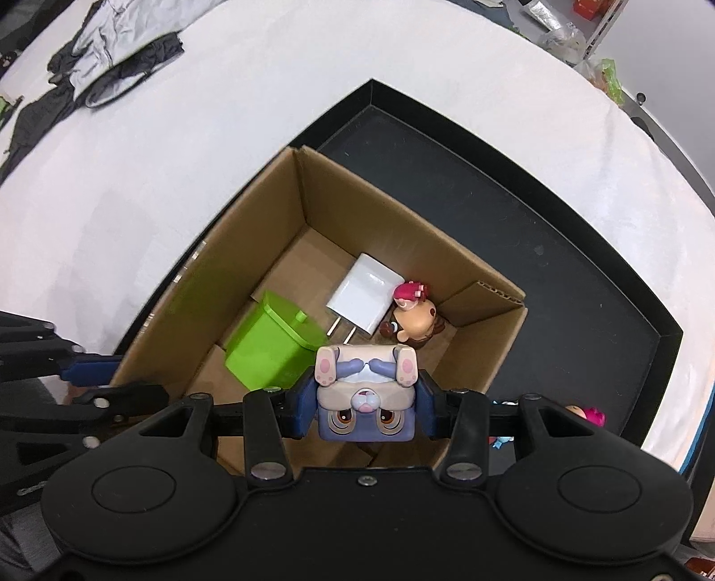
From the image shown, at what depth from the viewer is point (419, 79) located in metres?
0.313

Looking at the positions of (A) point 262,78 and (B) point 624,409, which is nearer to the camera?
(B) point 624,409

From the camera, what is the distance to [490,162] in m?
0.271

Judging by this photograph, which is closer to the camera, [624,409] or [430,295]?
[430,295]

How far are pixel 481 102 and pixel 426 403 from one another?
34.0 cm

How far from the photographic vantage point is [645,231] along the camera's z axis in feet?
0.942

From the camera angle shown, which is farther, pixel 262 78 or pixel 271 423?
pixel 262 78

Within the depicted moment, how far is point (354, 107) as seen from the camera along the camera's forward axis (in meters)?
0.285

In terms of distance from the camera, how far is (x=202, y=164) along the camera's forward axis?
0.280 meters

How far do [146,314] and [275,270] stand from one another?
11.0cm

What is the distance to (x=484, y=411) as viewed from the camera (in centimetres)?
8.1

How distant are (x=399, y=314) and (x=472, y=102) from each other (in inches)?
10.21

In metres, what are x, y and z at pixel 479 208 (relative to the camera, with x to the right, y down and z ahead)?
(0.101, -0.078, 0.280)

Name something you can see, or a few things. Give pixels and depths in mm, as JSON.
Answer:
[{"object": "white cloth", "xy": [179, 179], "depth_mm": 276}, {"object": "black tray", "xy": [535, 231], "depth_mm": 277}, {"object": "blue-and-cream cube animal toy", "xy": [365, 393], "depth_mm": 122}, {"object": "open cardboard box", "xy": [487, 357], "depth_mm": 167}]

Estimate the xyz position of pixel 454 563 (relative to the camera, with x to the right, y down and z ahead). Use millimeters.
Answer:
(13, 38, 35)

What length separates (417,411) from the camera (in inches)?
4.63

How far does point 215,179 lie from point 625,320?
42.7 centimetres

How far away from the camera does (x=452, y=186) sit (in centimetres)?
28.3
